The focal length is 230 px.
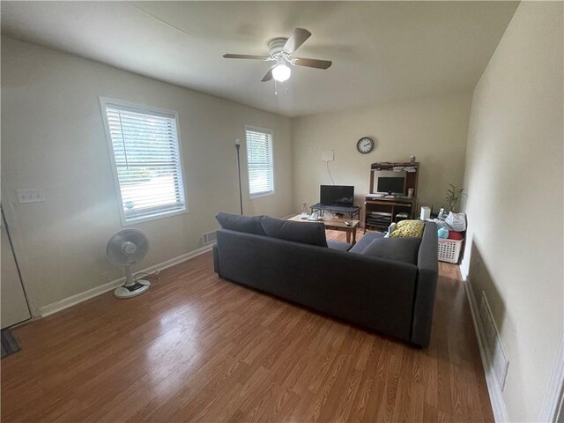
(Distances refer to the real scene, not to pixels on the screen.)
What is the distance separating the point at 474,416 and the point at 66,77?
13.1 ft

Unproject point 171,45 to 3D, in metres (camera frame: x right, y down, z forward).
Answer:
(-1.01, -1.51, 2.07)

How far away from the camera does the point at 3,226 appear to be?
6.29 feet

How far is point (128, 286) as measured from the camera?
8.38 ft

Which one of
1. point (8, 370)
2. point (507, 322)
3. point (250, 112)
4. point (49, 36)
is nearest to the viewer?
point (507, 322)

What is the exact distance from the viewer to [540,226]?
1033 mm

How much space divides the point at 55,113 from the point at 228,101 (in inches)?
90.5

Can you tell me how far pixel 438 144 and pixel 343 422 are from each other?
436 cm

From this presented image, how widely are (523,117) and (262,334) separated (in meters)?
2.33

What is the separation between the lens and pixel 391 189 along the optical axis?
14.1 ft

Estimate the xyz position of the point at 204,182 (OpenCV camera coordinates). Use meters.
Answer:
(-1.22, -0.45, 3.59)

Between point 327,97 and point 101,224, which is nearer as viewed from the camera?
point 101,224

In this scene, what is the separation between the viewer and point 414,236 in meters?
2.27

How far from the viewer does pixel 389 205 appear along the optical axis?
434cm

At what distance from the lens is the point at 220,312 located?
2.16 m

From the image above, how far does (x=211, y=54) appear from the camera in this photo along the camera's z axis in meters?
2.25

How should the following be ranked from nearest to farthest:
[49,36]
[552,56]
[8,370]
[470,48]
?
[552,56], [8,370], [49,36], [470,48]

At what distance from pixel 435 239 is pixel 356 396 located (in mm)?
1438

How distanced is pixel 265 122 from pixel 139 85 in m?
2.43

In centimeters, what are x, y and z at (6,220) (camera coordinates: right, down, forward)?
(-234, 8, 193)

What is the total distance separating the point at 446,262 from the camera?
3109 mm

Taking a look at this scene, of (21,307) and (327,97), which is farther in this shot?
(327,97)

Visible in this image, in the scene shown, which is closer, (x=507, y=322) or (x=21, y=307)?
(x=507, y=322)
